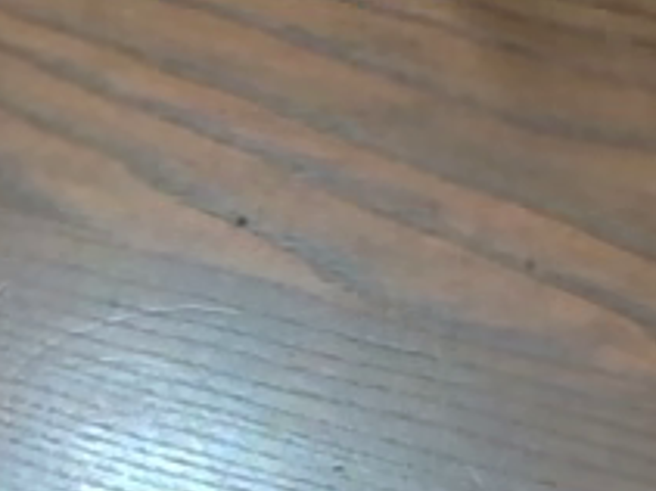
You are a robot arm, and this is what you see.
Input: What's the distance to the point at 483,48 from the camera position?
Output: The depth is 24.4 centimeters.
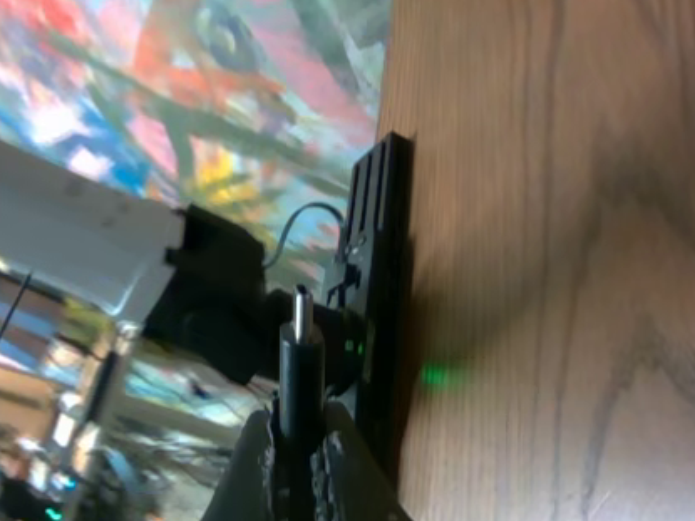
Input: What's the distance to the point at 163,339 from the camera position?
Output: The depth is 30.6 centimeters.
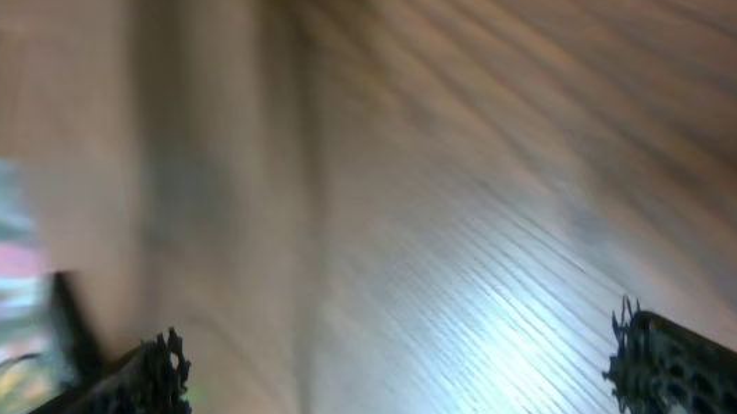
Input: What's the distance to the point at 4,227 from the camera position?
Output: The depth is 83.4 centimeters.
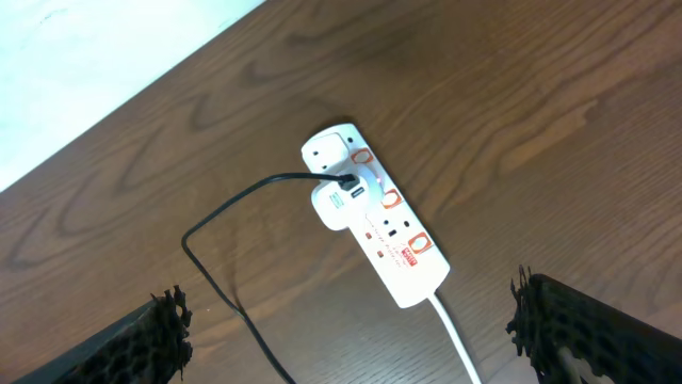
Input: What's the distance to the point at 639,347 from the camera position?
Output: The depth is 5.9 centimeters.
